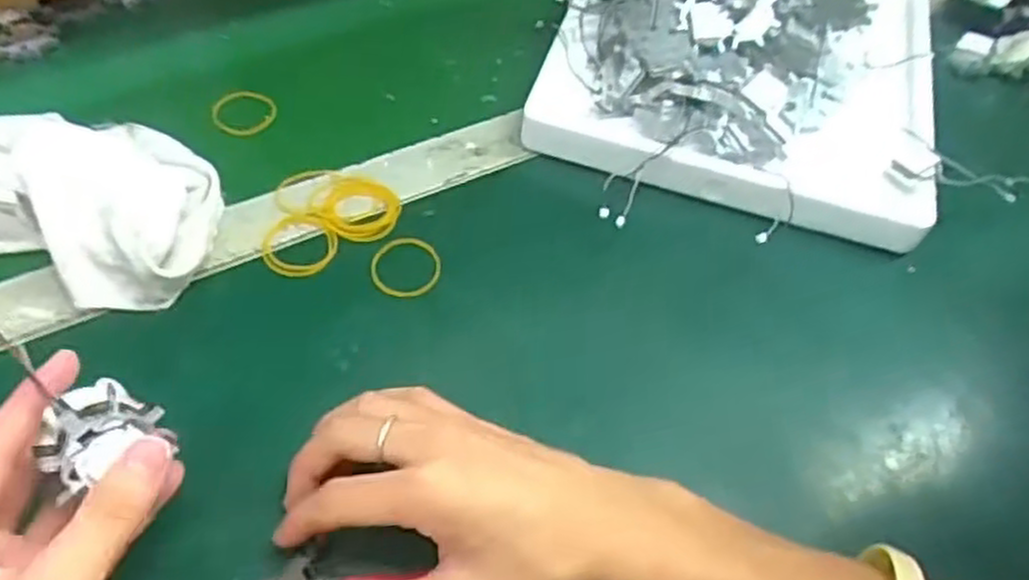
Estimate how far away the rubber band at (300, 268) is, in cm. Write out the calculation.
Endpoints: (261, 246), (338, 246)
True size ≈ 4.3 cm
Apparent size = 338 - 261 = 77 px
Focal length ≈ 780 px
Distance from the camera = focal length · true size / apparent size = 780 · 4.3 / 77 = 43.6 cm
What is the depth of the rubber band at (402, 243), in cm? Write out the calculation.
Endpoints: (369, 267), (441, 267)
True size ≈ 4.0 cm
Apparent size = 441 - 369 = 72 px
Distance from the camera = focal length · true size / apparent size = 780 · 4.0 / 72 = 43.3 cm
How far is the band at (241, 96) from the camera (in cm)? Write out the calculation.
Endpoints: (210, 114), (277, 114)
True size ≈ 4.3 cm
Apparent size = 277 - 210 = 67 px
Distance from the camera = focal length · true size / apparent size = 780 · 4.3 / 67 = 50.1 cm
